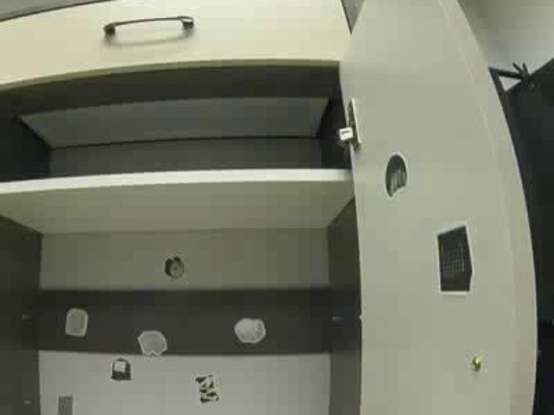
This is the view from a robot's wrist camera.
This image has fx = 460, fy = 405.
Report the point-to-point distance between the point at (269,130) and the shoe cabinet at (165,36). 26.1 cm
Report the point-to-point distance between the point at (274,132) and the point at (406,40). 42.7 cm
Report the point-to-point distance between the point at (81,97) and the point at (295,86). 29.9 cm
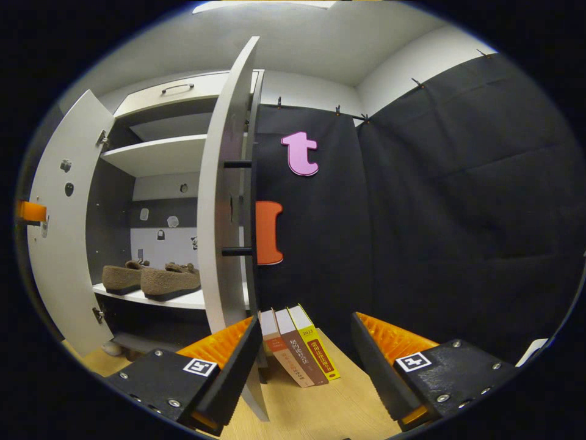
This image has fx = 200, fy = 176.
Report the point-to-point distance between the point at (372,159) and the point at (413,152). 29.2 cm
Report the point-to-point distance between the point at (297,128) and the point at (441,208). 87.1 cm
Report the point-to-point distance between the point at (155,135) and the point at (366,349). 91.7 cm
